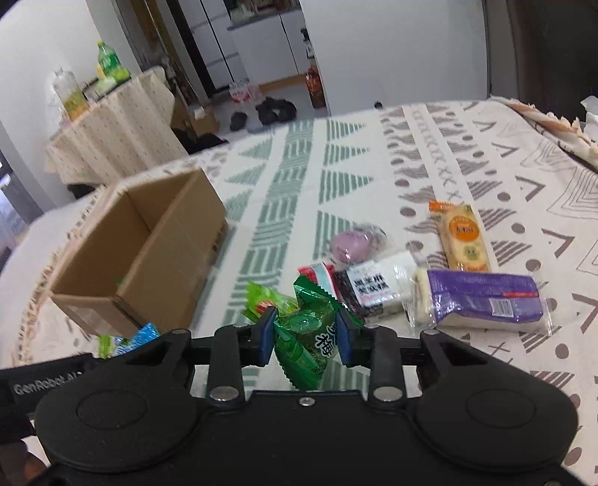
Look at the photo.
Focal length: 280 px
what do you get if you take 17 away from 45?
45 minus 17 is 28.
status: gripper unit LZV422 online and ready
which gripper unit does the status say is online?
the unit that's online is LZV422.
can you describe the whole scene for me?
a black gripper is holding a shiny wrapped packet above a surface covered with a patterned cloth. an open cardboard box sits to the left and a handful of wrapped snacks lie in the middle. behind that there's a small covered table with bottles on it and some dark shoes on the floor.
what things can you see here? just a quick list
snack packets, cardboard box, patterned cloth, gripper, bottles
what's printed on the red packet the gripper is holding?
the packet it's holding is green, not red
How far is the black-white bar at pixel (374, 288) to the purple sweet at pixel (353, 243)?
58 millimeters
